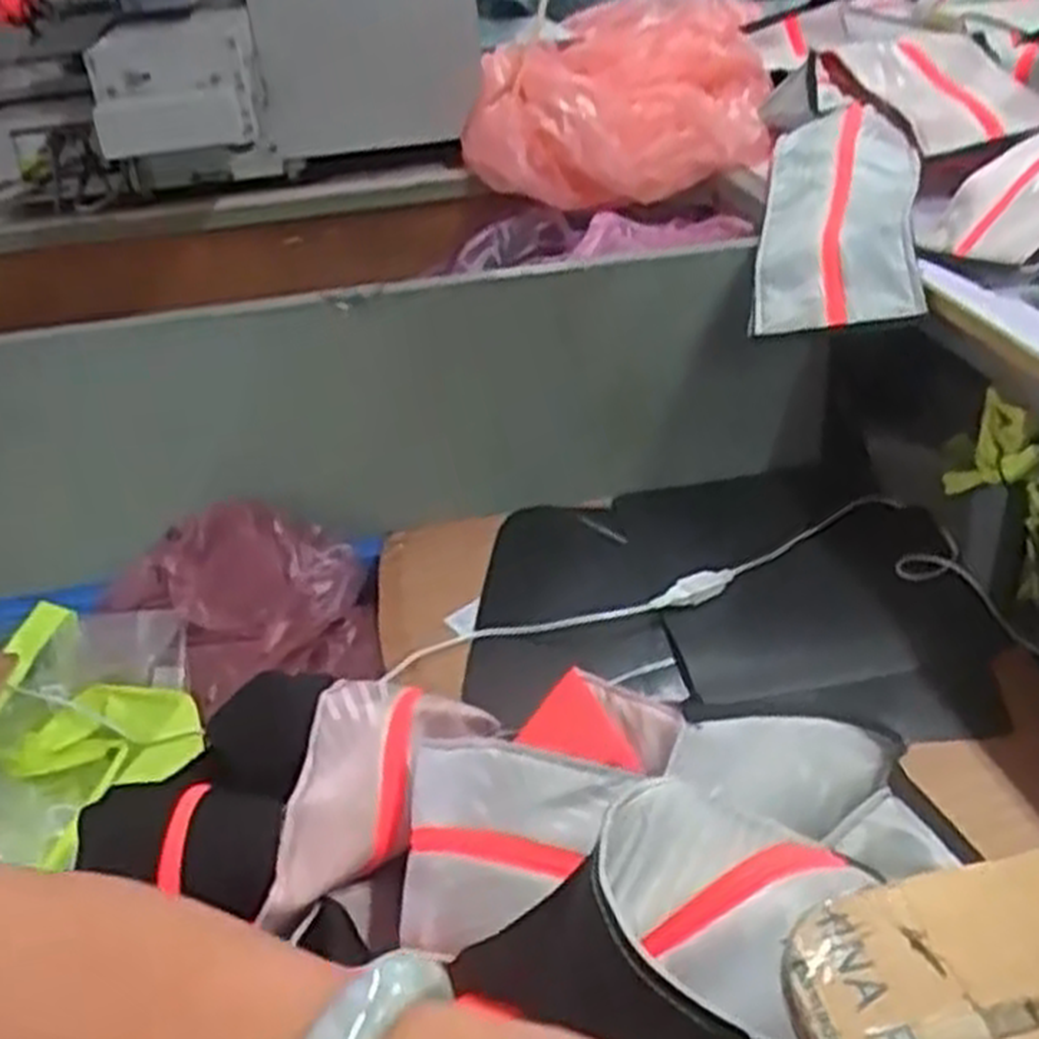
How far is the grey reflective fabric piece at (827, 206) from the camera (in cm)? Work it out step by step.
Opposite edges: (853, 102), (852, 325)
Physical size ~ 20.7 cm
Apparent size = sqrt((853 - 852)**2 + (325 - 102)**2) = 223 px
Focal length ~ 1060 px
Depth = focal length * physical size / apparent size = 1060 * 20.7 / 223 = 98.4 cm
